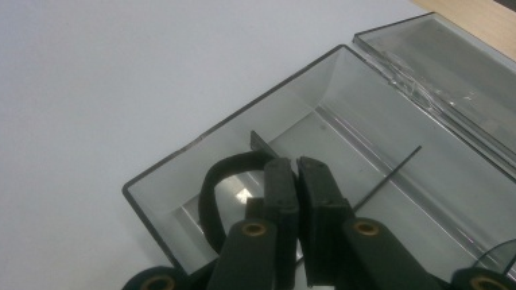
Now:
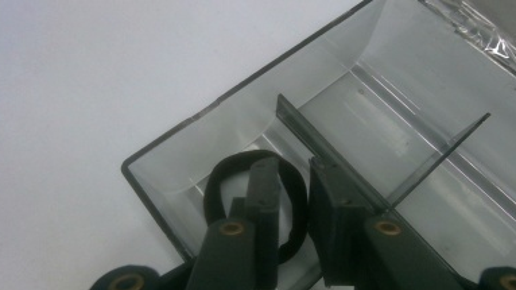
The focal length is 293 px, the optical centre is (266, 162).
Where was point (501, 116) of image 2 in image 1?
[433, 148]
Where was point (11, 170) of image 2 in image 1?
[17, 195]
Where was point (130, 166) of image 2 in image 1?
[129, 188]
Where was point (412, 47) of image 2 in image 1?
[361, 93]
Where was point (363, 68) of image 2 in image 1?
[323, 108]
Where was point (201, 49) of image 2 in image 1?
[188, 91]
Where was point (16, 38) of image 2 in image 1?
[26, 80]
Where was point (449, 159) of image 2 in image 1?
[395, 183]
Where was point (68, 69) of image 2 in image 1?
[71, 107]
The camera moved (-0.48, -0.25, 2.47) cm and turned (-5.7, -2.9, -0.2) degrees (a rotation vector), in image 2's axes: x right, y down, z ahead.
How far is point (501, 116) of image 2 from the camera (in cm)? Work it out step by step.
Same point in image 1: (433, 148)
Lens distortion: small
Corrected for the turn = (433, 148) rotated by (5.7, 2.9, 0.2) degrees = (455, 118)
Parallax in x = 455 - 501 = -46 px
Pixels from centre = 455 - 266 = 189 px
Depth = (focal length * move right - pixels from centre * move ahead) / parallax = (293 * (-0.48) - 189 * 2.47) / (-46) = (-140.64 - 466.83) / (-46) = -607.47 / (-46) = 13.2 cm
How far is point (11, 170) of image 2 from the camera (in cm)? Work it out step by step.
Same point in image 1: (17, 195)
Lens distortion: small
Corrected for the turn = (17, 195) rotated by (5.7, 2.9, 0.2) degrees = (43, 164)
Parallax in x = 43 - 11 = 32 px
Pixels from centre = 43 - 266 = -223 px
Depth = (focal length * move right - pixels from centre * move ahead) / parallax = (293 * (-0.48) - (-223) * 2.47) / 32 = (-140.64 - (-550.81)) / 32 = 410.17 / 32 = 12.8 cm
